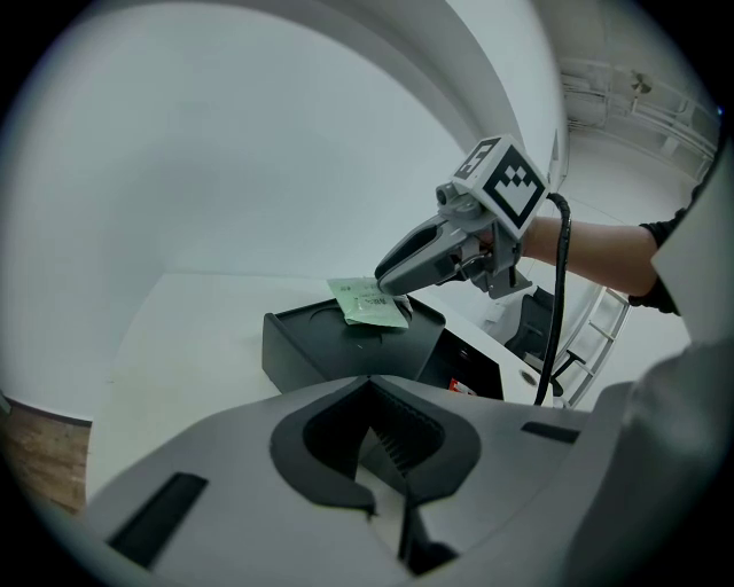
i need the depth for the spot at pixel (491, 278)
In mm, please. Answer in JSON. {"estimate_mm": 161}
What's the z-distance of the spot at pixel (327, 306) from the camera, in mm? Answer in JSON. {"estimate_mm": 214}
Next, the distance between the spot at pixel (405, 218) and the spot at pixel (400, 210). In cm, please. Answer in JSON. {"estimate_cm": 3.4}
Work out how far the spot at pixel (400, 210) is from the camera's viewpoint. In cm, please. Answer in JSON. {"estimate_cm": 48.4}
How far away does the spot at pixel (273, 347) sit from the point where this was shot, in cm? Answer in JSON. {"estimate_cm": 15.1}
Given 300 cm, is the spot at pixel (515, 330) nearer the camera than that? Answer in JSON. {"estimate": true}
